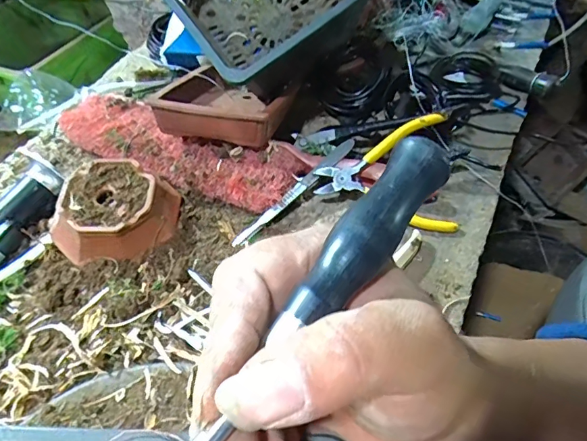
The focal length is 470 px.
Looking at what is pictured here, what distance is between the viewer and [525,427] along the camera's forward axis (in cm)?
20.0

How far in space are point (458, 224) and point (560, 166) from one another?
870mm

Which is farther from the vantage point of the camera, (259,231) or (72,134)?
(72,134)

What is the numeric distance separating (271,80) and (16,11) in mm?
1438

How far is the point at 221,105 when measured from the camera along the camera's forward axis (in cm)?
48.7

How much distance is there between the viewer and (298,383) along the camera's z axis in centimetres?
12.6

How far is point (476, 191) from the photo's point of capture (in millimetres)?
420

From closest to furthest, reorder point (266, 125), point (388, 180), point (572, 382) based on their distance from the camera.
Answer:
point (388, 180) → point (572, 382) → point (266, 125)

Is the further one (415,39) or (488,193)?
(415,39)

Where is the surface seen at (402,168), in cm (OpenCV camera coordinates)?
(3.9, -1.9, 16.8)

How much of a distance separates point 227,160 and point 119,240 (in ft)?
0.374

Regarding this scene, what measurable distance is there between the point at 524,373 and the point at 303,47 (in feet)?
1.260

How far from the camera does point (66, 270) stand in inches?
15.97

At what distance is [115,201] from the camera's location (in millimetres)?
406

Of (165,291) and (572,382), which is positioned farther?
(165,291)

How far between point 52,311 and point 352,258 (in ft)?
1.034

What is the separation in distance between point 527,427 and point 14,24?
182.8 centimetres

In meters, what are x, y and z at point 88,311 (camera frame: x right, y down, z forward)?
(-0.159, 0.071, 0.378)

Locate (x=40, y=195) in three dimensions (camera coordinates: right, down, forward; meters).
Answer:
(-0.227, -0.023, 0.442)

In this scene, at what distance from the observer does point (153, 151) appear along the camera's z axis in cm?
45.6

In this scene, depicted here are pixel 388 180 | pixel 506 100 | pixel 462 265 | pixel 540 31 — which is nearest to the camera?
pixel 388 180

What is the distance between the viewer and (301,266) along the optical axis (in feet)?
0.528

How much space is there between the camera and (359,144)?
1.566ft
